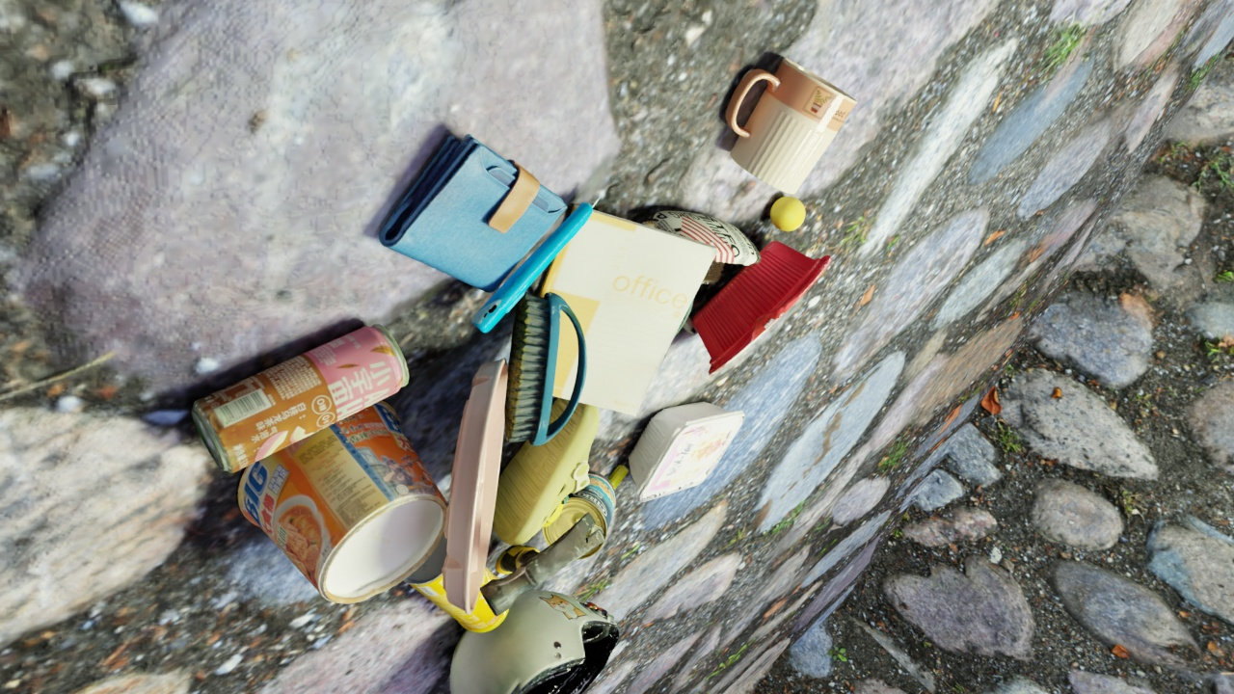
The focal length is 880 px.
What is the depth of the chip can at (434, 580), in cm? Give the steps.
Edges: (425, 560), (503, 621)
True size across the view: about 11.2 cm
Size in the image = sqrt((503 - 425)^2 + (621 - 560)^2) = 99 px
Distance from the camera = focal length * true size / size in the image = 880 * 11.2 / 99 = 99.6 cm
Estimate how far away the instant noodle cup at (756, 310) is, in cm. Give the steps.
Edges: (709, 372), (829, 256)
True size across the view: about 19.2 cm
Size in the image = sqrt((829 - 709)^2 + (372 - 256)^2) = 167 px
Distance from the camera = focal length * true size / size in the image = 880 * 19.2 / 167 = 101.2 cm
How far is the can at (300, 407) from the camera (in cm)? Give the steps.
Edges: (204, 443), (398, 347)
True size across the view: about 16.2 cm
Size in the image = sqrt((398 - 204)^2 + (443 - 347)^2) = 216 px
Distance from the camera = focal length * true size / size in the image = 880 * 16.2 / 216 = 66.0 cm
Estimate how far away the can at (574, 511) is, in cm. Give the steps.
Edges: (603, 477), (550, 544)
True size across the view: about 10.3 cm
Size in the image = sqrt((603 - 550)^2 + (544 - 477)^2) = 85 px
Distance from the camera = focal length * true size / size in the image = 880 * 10.3 / 85 = 106.6 cm
